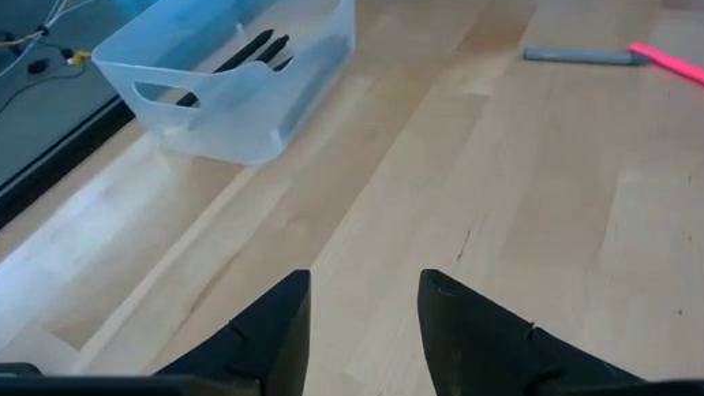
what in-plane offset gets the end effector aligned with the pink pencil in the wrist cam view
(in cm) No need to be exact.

right by 24, up by 5

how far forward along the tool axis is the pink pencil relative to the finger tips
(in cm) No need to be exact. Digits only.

24

